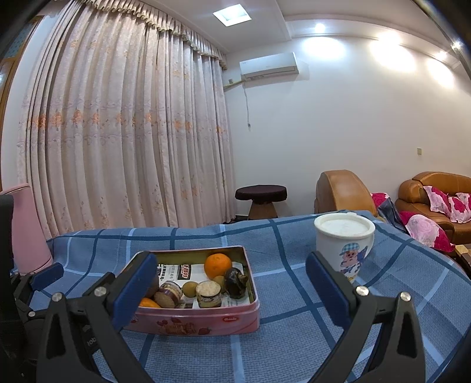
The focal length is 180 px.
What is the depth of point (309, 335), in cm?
14.7
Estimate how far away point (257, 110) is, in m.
2.30
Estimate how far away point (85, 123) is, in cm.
82.4
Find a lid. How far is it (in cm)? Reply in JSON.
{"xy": [349, 225], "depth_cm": 23.4}
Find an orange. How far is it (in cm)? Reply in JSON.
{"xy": [218, 264], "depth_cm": 27.4}
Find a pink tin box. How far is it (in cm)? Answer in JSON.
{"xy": [236, 319], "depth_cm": 16.4}
